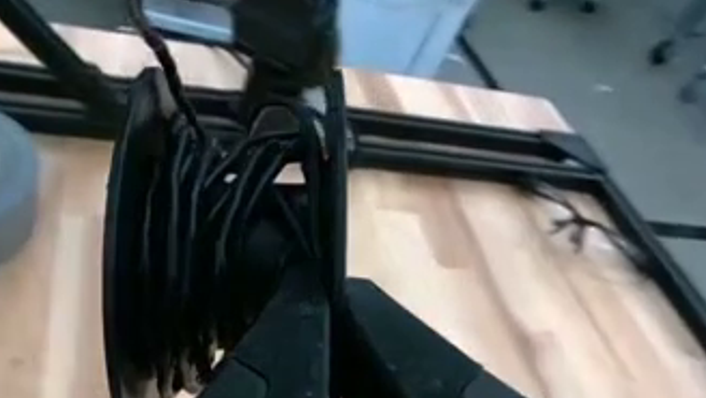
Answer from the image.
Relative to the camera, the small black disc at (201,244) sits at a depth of 11 centimetres.
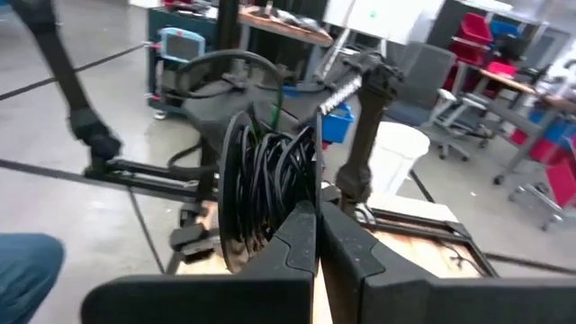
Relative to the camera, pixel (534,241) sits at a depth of 241 centimetres.
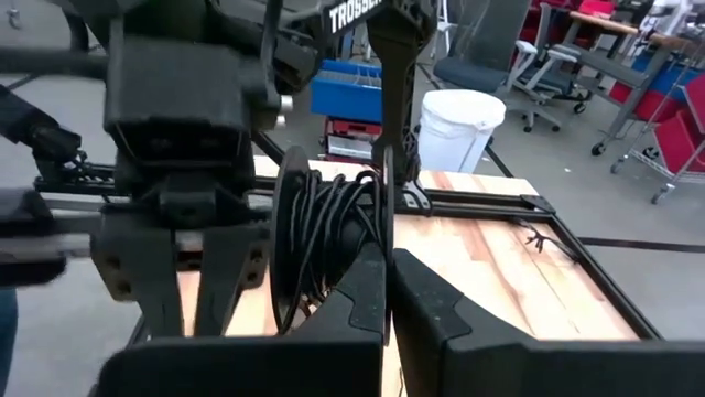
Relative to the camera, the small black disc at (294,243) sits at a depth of 12 centimetres.
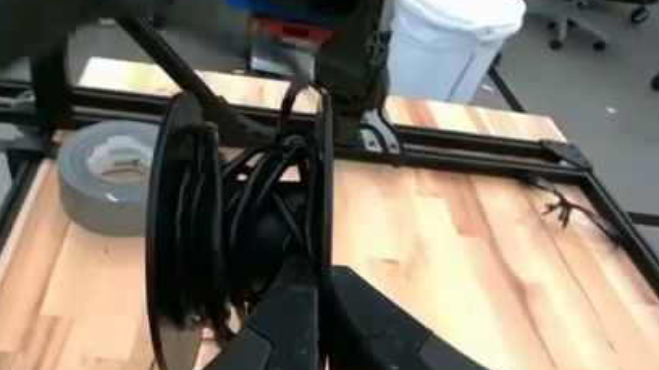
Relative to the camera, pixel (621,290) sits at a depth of 64 centimetres.
